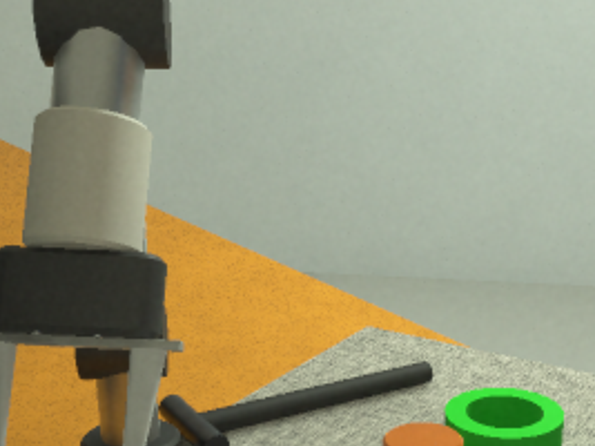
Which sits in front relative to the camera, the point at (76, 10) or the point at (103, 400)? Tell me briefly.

The point at (76, 10) is the nearer one.

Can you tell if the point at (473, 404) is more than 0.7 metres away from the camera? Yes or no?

Yes.

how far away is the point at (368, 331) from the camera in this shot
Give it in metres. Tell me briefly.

I'd estimate 1.383 metres.

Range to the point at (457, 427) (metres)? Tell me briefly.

Maybe 1.004 metres.

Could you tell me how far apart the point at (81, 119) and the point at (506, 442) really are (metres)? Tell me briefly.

I get 0.505 metres.

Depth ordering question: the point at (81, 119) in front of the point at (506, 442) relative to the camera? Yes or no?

Yes.

